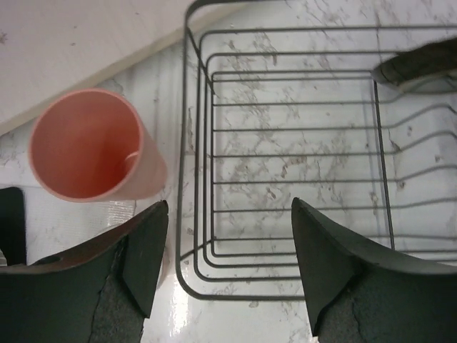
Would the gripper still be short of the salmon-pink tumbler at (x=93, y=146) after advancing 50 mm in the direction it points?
yes
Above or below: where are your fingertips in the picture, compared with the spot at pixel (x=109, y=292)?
above
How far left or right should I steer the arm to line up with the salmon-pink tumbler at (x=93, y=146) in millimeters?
134 mm to the left
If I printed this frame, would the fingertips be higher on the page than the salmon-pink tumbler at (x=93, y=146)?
no
